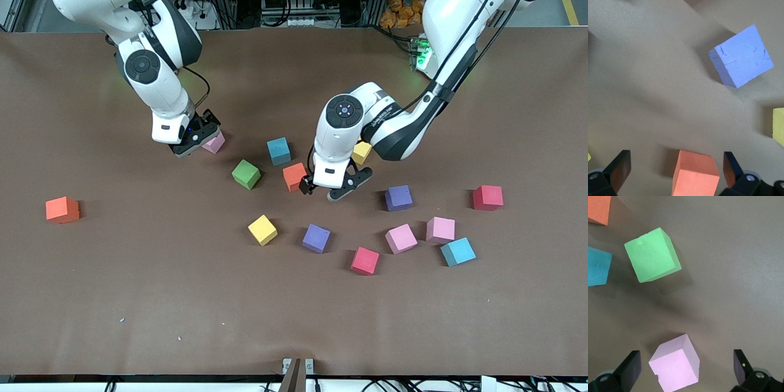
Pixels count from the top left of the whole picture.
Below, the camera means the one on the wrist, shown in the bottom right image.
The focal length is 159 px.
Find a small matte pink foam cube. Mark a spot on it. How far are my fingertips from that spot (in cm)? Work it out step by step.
Where the fingertips would meet: pixel (687, 352), depth: about 16.4 cm
Small matte pink foam cube: pixel (674, 366), depth: about 23.8 cm
Ahead = object depth - fingertip depth = 23.8 - 16.4 = 7.4 cm
Right of the fingertips: about -2.4 cm
Down from the fingertips: about 5.0 cm
Straight-line distance = sqrt(ahead^2 + right^2 + down^2) = sqrt(7.4^2 + (-2.4)^2 + 5.0^2) = 9.2 cm
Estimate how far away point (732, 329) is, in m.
0.29
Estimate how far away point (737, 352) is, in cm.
13.9
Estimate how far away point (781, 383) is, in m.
0.10
